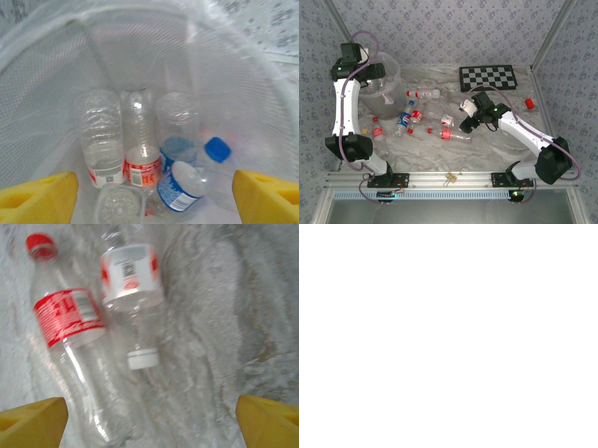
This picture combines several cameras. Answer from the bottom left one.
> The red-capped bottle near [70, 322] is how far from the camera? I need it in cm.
17.0 centimeters
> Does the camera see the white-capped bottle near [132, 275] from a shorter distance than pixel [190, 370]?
yes
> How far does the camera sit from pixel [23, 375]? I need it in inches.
8.8 inches
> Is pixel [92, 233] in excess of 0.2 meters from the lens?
yes
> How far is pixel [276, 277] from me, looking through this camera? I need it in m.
0.238 meters
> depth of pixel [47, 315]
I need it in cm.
17.1 centimeters
